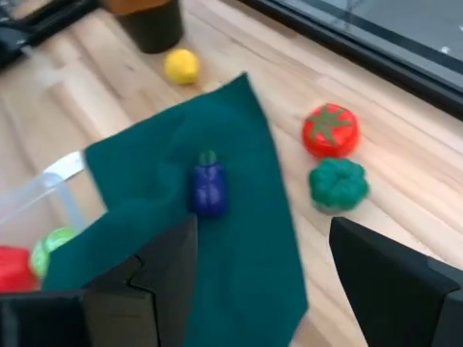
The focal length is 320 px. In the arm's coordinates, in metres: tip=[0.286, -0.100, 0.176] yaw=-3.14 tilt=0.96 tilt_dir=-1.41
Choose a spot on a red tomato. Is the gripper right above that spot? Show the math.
Red tomato: at (331, 131)
Spot straight below the gripper: (293, 318)
Gap right in the image ≈ 0.053 m
Gap up in the image ≈ 0.150 m
Image right, in the arm's axes = (cos(yaw), sin(yaw)) = (cos(-3.14), sin(-3.14)) = (-1.000, -0.002)
Image up, in the arm's axes = (-sin(yaw), cos(yaw)) = (0.002, -1.000)
Move = gap right × image right + gap up × image up = 0.053 × (-1.000, -0.002) + 0.150 × (0.002, -1.000) = (-0.053, -0.150) m
Goal = tip + move = (0.286, -0.100) + (-0.053, -0.150) = (0.233, -0.250) m
Length of the move = √((-0.053)² + (-0.150)²) = 0.159 m
Lined up (within 0.02 m)? 0.159 ≥ 0.02, so no
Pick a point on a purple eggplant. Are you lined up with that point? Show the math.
Purple eggplant: at (210, 199)
Spot straight below the gripper: (293, 318)
Gap right in the image ≈ -0.063 m
Gap up in the image ≈ 0.099 m
Image right, in the arm's axes = (cos(yaw), sin(yaw)) = (cos(-3.14), sin(-3.14)) = (-1.000, -0.002)
Image up, in the arm's axes = (-sin(yaw), cos(yaw)) = (0.002, -1.000)
Move = gap right × image right + gap up × image up = -0.063 × (-1.000, -0.002) + 0.099 × (0.002, -1.000) = (0.063, -0.099) m
Goal = tip + move = (0.286, -0.100) + (0.063, -0.099) = (0.349, -0.199) m
Length of the move = √(0.063² + (-0.099)²) = 0.117 m
Lined up (within 0.02 m)? 0.117 ≥ 0.02, so no
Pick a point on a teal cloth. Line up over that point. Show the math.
Teal cloth: at (249, 298)
Spot straight below the gripper: (293, 318)
Gap right in the image ≈ -0.035 m
Gap up in the image ≈ 0.017 m
Image right, in the arm's axes = (cos(yaw), sin(yaw)) = (cos(-3.14), sin(-3.14)) = (-1.000, -0.002)
Image up, in the arm's axes = (-sin(yaw), cos(yaw)) = (0.002, -1.000)
Move = gap right × image right + gap up × image up = -0.035 × (-1.000, -0.002) + 0.017 × (0.002, -1.000) = (0.035, -0.017) m
Goal = tip + move = (0.286, -0.100) + (0.035, -0.017) = (0.321, -0.117) m
Length of the move = √(0.035² + (-0.017)²) = 0.039 m
Lined up already (within 0.02 m)? 0.039 ≥ 0.02, so no
